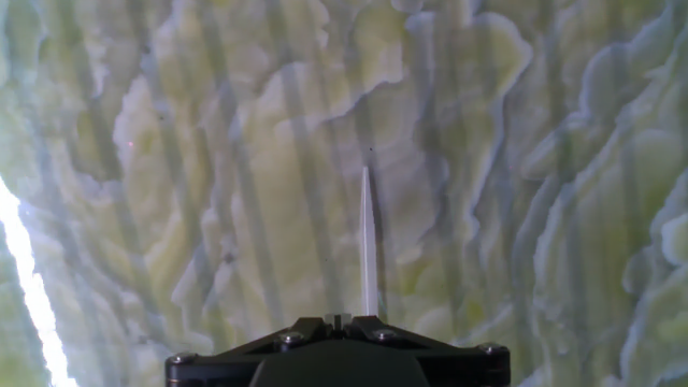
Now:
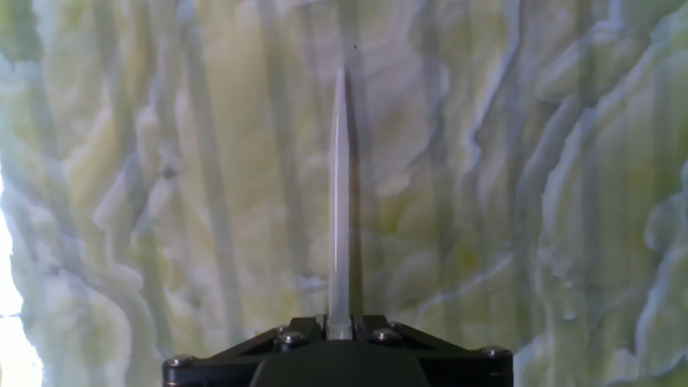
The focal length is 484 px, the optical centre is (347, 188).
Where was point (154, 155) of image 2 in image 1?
[216, 245]
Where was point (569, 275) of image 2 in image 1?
[560, 318]
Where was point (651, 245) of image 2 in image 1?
[629, 289]
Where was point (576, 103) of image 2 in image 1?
[556, 180]
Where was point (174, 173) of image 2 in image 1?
[233, 258]
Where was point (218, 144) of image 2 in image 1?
[266, 233]
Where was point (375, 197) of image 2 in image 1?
[396, 265]
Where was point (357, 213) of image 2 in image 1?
[381, 279]
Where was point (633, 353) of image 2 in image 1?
[619, 378]
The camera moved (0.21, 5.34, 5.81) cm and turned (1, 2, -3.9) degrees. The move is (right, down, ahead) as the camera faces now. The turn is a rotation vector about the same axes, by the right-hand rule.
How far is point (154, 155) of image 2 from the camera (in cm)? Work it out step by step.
In image 1: (216, 245)
Lens distortion: small
Corrected for the turn = (216, 245) rotated by (-1, -2, 3.9) degrees = (193, 244)
Shift in y = 244 - 155 = 89 px
Pixels from centre = 244 - 188 = 56 px
Depth = (focal length · move down - pixels from centre · move ahead) / shift = (484 · 5.34 - 56 · 5.81) / 89 = (2584.56 - 325.36) / 89 = 2259.2 / 89 = 25.4 cm
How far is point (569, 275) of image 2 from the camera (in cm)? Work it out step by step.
In image 1: (560, 318)
Lens distortion: small
Corrected for the turn = (560, 318) rotated by (-1, -2, 3.9) degrees = (532, 339)
Shift in y = 339 - 275 = 64 px
Pixels from centre = 339 - 188 = 151 px
Depth = (focal length · move down - pixels from centre · move ahead) / shift = (484 · 5.34 - 151 · 5.81) / 64 = (2584.56 - 877.31) / 64 = 1707.25 / 64 = 26.7 cm
